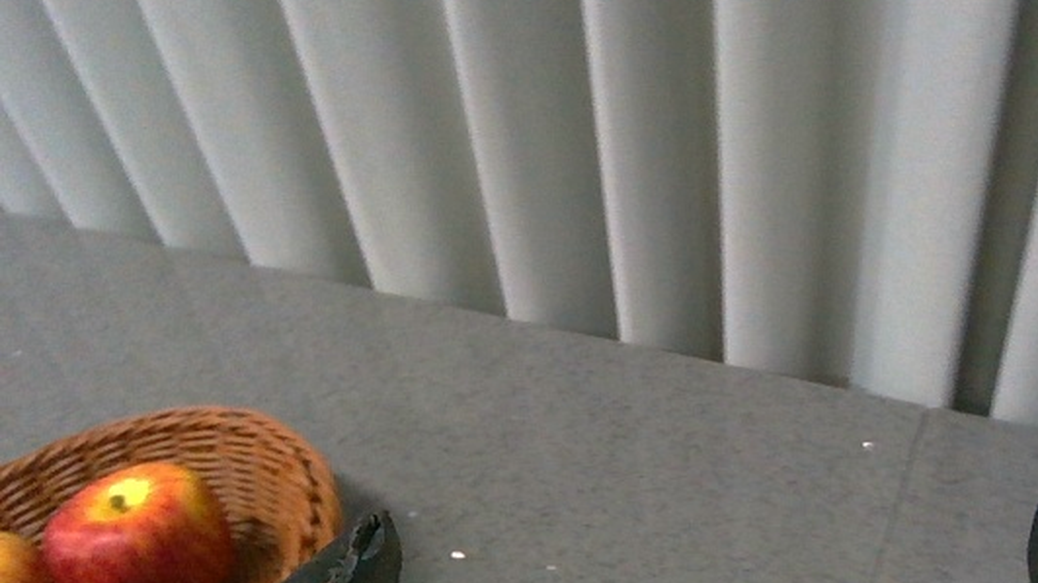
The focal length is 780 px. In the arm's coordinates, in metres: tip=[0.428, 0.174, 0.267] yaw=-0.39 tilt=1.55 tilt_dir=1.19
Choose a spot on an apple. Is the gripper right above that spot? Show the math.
Apple: pixel (145, 531)
Where the gripper would land: below the picture
Offset right in the picture ≈ -0.246 m
Offset up in the picture ≈ 0.180 m
Picture right, in the arm's axes = (cos(yaw), sin(yaw)) = (cos(-0.39), sin(-0.39)) = (0.925, -0.380)
Picture up, in the arm's axes = (-sin(yaw), cos(yaw)) = (0.380, 0.925)
Move = offset right × picture right + offset up × picture up = -0.246 × (0.925, -0.380) + 0.180 × (0.380, 0.925) = (-0.159, 0.260) m
New position = tip + move = (0.428, 0.174) + (-0.159, 0.260) = (0.269, 0.434) m
Length of the move = √((-0.159)² + 0.260²) = 0.305 m
Lined up (within 0.02 m)? 0.305 ≥ 0.02, so no
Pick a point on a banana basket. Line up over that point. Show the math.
Banana basket: pixel (270, 482)
Where the gripper would land: below the picture
Offset right in the picture ≈ -0.223 m
Offset up in the picture ≈ 0.242 m
Picture right, in the arm's axes = (cos(yaw), sin(yaw)) = (cos(-0.39), sin(-0.39)) = (0.925, -0.380)
Picture up, in the arm's axes = (-sin(yaw), cos(yaw)) = (0.380, 0.925)
Move = offset right × picture right + offset up × picture up = -0.223 × (0.925, -0.380) + 0.242 × (0.380, 0.925) = (-0.114, 0.309) m
New position = tip + move = (0.428, 0.174) + (-0.114, 0.309) = (0.314, 0.483) m
Length of the move = √((-0.114)² + 0.309²) = 0.329 m
Lined up before the move (within 0.02 m)? 0.329 ≥ 0.02, so no
